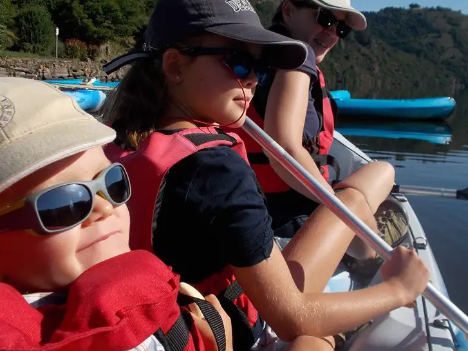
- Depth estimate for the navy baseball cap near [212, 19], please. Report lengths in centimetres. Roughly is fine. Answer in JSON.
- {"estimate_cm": 107}
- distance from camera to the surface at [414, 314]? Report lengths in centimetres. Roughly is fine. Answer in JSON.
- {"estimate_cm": 131}
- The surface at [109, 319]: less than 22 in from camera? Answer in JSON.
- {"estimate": false}
